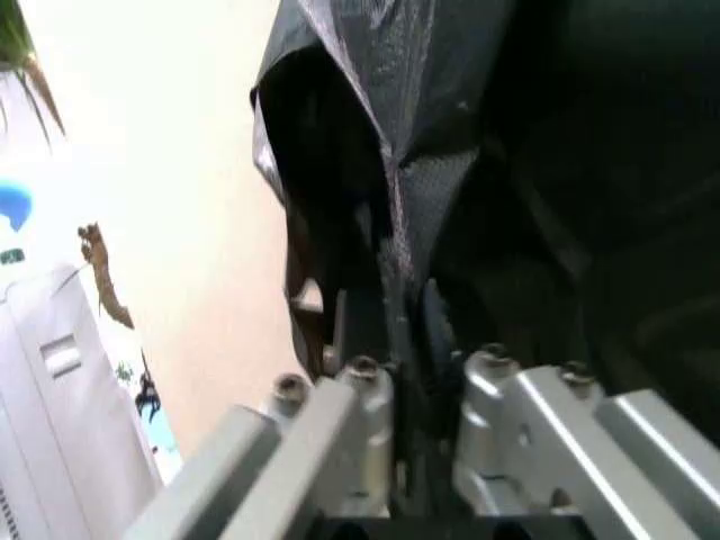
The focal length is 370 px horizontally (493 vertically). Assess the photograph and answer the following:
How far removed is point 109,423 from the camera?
3.569 feet

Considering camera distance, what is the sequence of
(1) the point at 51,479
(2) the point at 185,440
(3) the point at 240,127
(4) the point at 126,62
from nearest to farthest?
(3) the point at 240,127 → (4) the point at 126,62 → (2) the point at 185,440 → (1) the point at 51,479

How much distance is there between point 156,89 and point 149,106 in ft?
0.08

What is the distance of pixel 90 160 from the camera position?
0.54 meters

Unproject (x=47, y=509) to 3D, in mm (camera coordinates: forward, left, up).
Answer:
(950, 815, -466)

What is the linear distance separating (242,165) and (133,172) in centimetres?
22.1

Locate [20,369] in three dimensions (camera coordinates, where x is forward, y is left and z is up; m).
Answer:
(0.978, 0.913, -0.197)

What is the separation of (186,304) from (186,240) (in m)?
0.07

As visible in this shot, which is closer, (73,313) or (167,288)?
(167,288)

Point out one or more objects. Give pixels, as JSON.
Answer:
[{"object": "black film", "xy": [393, 225]}]

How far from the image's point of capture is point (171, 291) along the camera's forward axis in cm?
48.7

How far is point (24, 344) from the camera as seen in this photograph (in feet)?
3.27

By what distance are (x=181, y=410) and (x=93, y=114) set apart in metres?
0.34

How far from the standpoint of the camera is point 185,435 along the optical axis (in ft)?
1.80

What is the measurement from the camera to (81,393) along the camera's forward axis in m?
1.06

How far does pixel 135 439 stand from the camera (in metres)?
1.12

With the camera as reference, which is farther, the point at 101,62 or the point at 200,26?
the point at 101,62

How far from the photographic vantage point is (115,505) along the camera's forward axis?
104.9 centimetres
